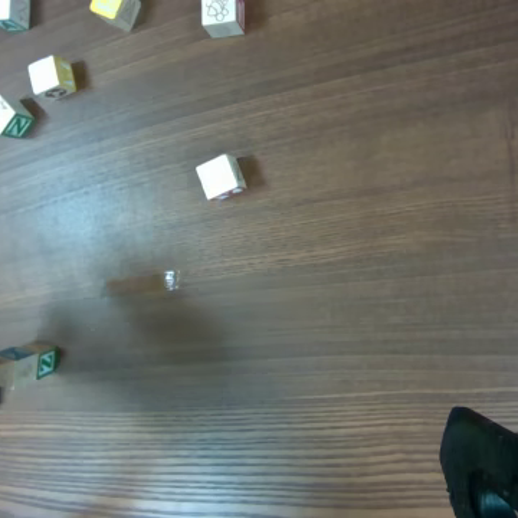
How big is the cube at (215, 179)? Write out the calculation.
True span ≈ 3.5 cm
Opposite edges: (201, 185), (239, 170)
Span in pixels = sqrt((239 - 201)^2 + (185 - 170)^2) = 41 px
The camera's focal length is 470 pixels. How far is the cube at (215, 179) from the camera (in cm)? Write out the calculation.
Depth = focal length * true span / span in pixels = 470 * 3.5 / 41 = 40.1 cm
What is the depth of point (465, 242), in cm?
37.2
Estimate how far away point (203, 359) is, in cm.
45.1
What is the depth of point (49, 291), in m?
0.503
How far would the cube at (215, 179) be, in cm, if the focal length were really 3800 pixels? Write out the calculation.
Depth = focal length * true span / span in pixels = 3800 * 3.5 / 41 = 324.4 cm
